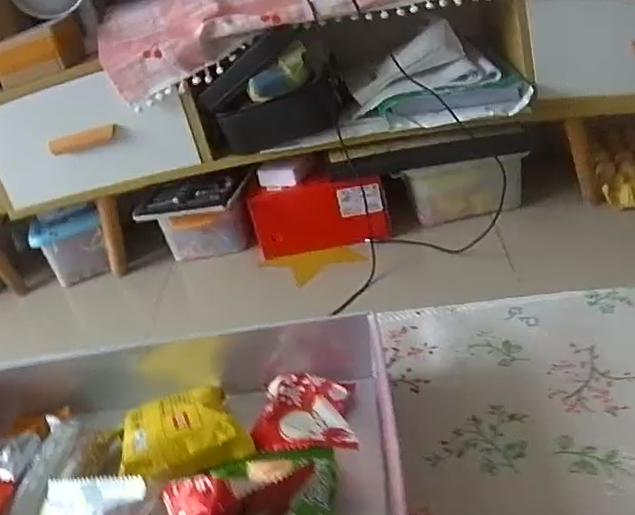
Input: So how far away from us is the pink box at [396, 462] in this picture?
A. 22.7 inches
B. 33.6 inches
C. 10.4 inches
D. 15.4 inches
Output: C
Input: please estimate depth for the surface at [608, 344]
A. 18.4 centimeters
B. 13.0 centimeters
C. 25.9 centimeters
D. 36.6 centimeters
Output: D
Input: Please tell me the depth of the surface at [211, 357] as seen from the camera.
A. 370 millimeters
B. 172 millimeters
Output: A
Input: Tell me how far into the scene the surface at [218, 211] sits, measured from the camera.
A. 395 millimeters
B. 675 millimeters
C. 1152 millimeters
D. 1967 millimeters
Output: C
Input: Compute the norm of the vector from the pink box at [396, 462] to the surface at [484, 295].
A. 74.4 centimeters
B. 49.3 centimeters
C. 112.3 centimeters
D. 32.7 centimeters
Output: A
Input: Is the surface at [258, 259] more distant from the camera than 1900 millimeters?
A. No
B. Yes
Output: A
